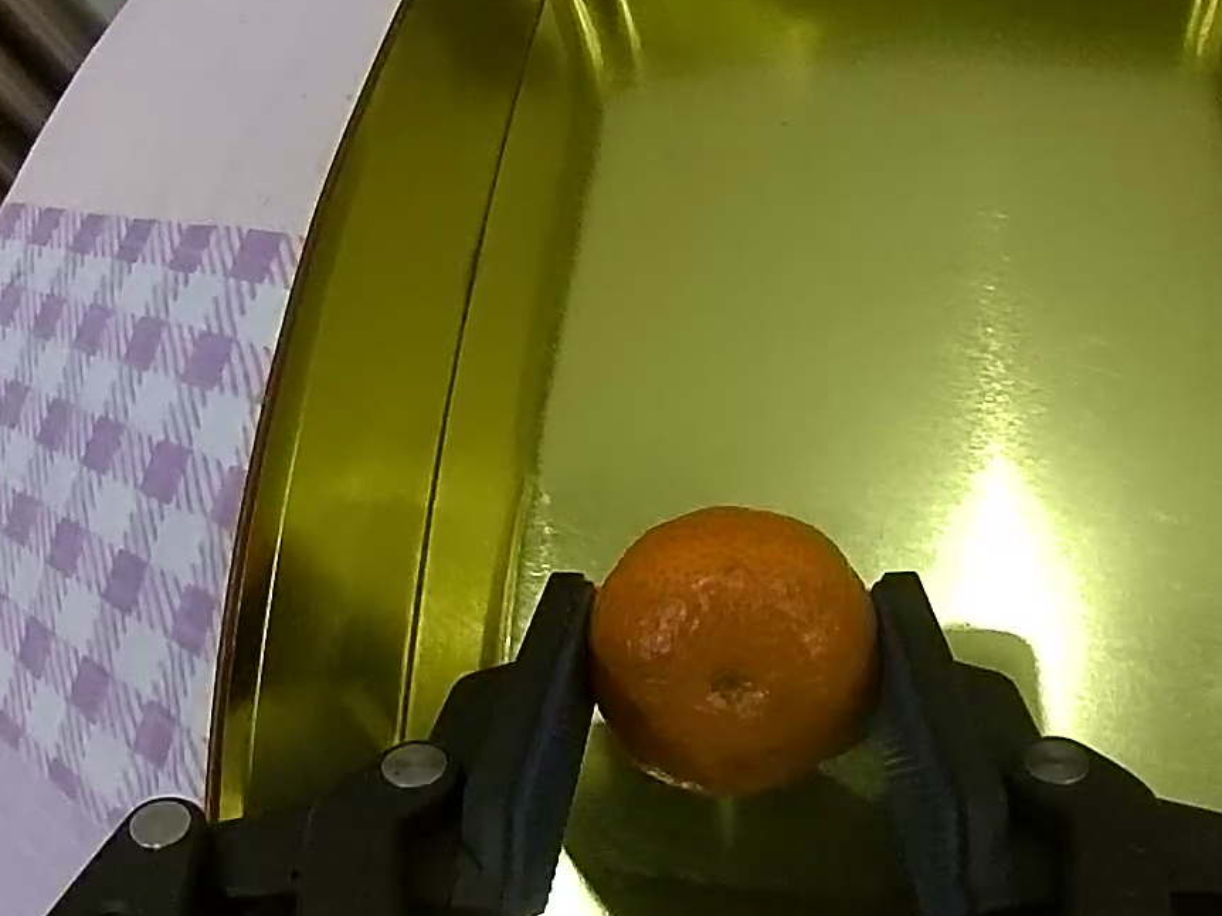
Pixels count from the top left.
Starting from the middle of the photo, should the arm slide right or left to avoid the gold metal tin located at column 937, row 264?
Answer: left
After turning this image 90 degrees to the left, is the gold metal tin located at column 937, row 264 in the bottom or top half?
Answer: top
